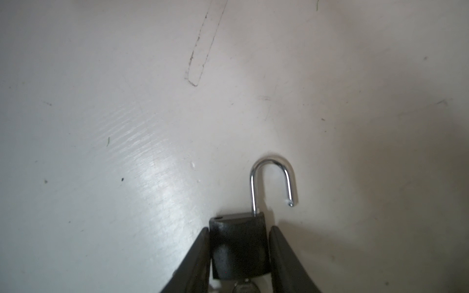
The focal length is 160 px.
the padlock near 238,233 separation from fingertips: 7 millimetres
